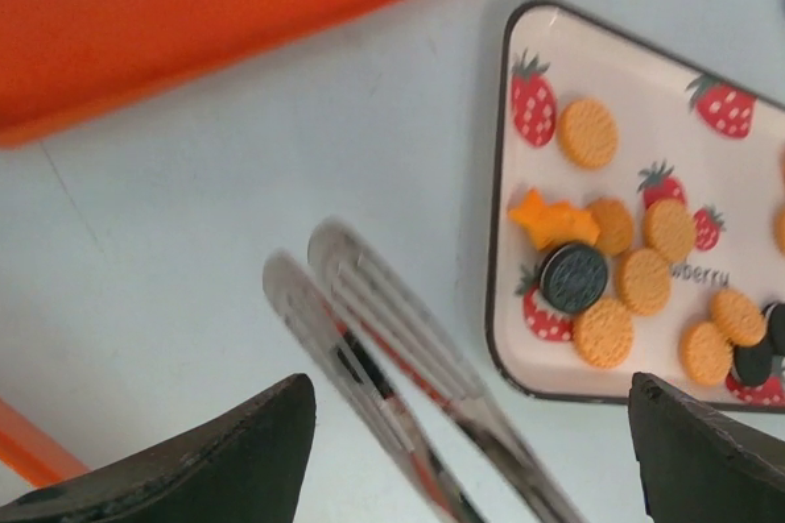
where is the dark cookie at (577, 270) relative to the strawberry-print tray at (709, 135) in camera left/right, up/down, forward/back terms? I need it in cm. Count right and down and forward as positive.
-12.7, +12.0, -10.6
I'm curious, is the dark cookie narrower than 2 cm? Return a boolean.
false
